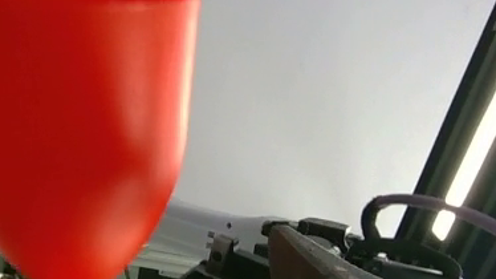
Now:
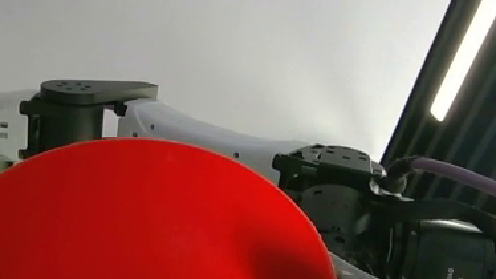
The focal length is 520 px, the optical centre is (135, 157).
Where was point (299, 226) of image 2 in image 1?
moved
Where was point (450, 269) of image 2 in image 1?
out of view
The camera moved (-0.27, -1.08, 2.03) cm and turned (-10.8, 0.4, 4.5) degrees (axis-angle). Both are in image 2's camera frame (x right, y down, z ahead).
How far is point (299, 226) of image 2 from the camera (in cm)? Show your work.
In image 1: it moved, so can't triangulate
Depth by eye: about 9.6 cm
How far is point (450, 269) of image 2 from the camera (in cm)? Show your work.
In image 1: out of view, so can't triangulate
Depth by eye: about 29.4 cm
